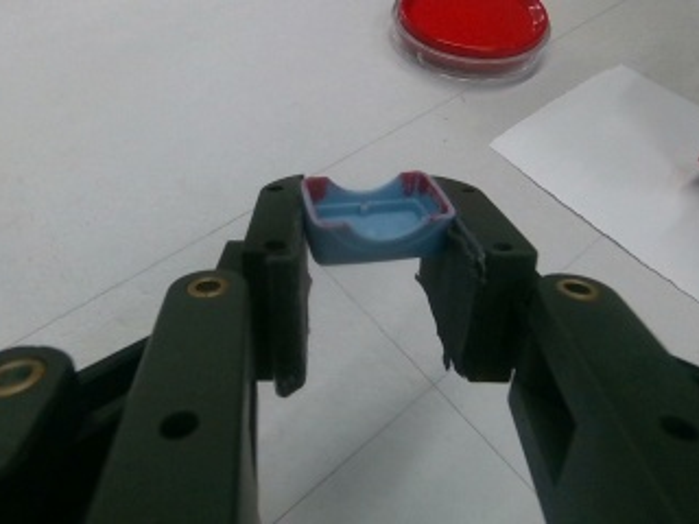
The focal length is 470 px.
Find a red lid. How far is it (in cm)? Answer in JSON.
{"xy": [490, 29], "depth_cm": 23.2}
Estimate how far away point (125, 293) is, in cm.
15.7
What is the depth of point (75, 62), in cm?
23.0
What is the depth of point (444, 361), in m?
0.15
